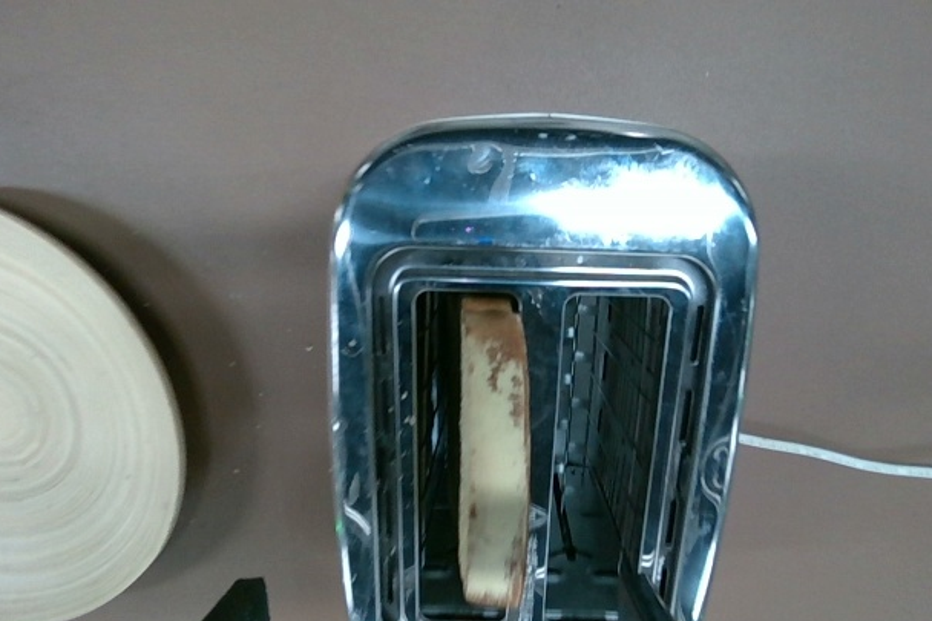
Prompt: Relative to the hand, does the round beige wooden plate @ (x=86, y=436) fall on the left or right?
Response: left

